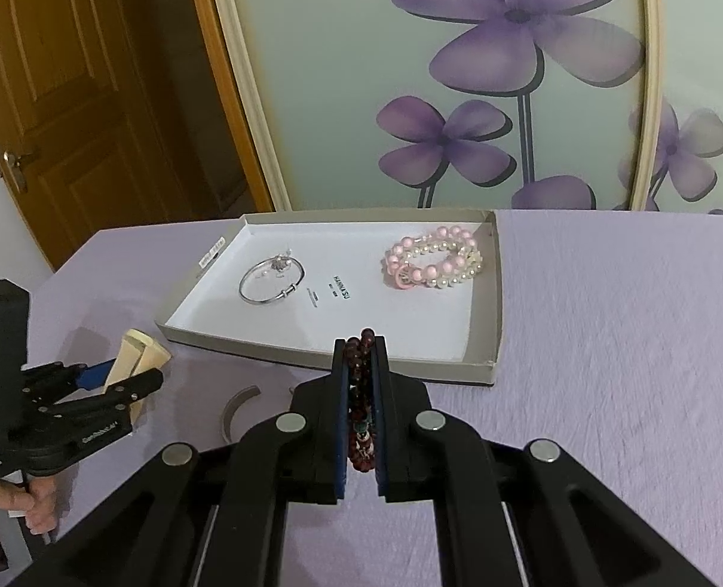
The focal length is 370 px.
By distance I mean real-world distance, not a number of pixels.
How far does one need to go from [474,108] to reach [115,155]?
1.457 m

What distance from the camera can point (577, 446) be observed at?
0.611 ft

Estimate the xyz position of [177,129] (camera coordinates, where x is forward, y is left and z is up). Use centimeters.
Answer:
(164.4, 98.6, 85.4)

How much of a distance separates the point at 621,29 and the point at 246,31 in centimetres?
72.6

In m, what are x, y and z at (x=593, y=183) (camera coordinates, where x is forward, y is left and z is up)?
(0.633, -0.487, 0.217)

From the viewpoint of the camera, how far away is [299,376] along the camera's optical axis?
27.1 centimetres

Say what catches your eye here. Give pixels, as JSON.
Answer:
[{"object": "dark red bead bracelet", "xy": [362, 395]}]

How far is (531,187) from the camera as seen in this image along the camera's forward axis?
68.1 cm

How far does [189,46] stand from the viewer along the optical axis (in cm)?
164.2

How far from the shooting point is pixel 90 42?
944 millimetres

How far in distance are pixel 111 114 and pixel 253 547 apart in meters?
1.739

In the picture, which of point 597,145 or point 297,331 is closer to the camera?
point 297,331

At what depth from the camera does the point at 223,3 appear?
20.34 inches

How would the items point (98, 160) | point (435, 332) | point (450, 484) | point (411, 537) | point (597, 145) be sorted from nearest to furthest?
point (450, 484)
point (411, 537)
point (435, 332)
point (597, 145)
point (98, 160)

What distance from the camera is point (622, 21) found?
39.1cm

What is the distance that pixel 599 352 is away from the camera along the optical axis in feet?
0.757

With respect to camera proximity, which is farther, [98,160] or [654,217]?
[98,160]

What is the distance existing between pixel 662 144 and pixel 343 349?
0.839m
